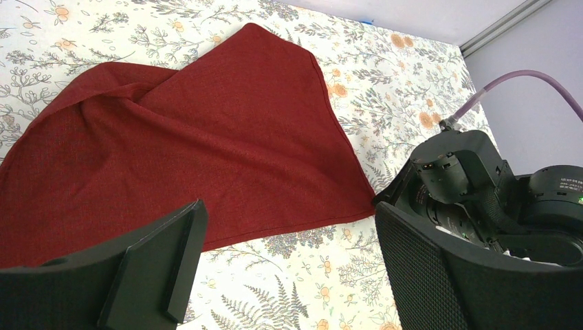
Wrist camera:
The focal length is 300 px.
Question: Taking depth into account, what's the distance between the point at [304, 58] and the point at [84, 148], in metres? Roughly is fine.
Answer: 0.36 metres

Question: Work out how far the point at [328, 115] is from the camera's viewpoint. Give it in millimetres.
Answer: 510 millimetres

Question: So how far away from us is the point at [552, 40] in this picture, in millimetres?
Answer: 682 millimetres

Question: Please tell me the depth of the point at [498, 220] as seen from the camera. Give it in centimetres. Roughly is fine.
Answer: 27 centimetres

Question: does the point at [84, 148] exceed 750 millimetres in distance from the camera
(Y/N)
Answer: N

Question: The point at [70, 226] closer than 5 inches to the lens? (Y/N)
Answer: N

